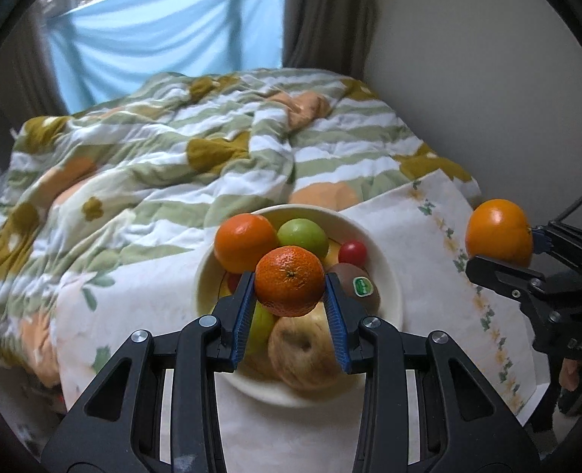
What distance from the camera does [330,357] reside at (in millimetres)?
142

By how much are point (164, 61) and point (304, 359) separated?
1386mm

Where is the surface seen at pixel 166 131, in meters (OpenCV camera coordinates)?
(-0.371, -0.304, 0.569)

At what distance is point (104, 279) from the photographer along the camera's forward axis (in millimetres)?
223

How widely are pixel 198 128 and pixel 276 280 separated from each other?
0.719m

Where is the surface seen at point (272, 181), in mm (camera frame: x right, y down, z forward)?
(-39, -113, 475)

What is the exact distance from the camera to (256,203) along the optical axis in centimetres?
45.1

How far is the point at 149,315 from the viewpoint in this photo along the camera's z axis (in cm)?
20.8

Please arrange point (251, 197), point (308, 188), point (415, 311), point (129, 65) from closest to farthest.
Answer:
1. point (415, 311)
2. point (251, 197)
3. point (308, 188)
4. point (129, 65)

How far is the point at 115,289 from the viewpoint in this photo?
0.705ft

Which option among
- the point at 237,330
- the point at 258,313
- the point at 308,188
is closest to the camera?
the point at 237,330

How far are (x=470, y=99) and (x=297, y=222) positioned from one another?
83.5cm

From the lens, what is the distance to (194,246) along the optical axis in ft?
1.409

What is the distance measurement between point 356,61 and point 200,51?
0.851 meters

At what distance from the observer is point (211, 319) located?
0.262 ft

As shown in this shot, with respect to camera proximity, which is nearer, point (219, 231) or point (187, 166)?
point (219, 231)

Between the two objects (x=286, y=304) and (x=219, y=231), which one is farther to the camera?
(x=219, y=231)

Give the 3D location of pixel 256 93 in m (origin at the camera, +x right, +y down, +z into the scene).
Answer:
(-0.125, -0.513, 0.723)

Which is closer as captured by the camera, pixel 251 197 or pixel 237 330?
pixel 237 330

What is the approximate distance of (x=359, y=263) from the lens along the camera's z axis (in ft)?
0.759

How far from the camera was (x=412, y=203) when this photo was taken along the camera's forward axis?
0.319m

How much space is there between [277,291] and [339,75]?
3.902 ft

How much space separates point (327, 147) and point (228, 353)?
26.45 inches
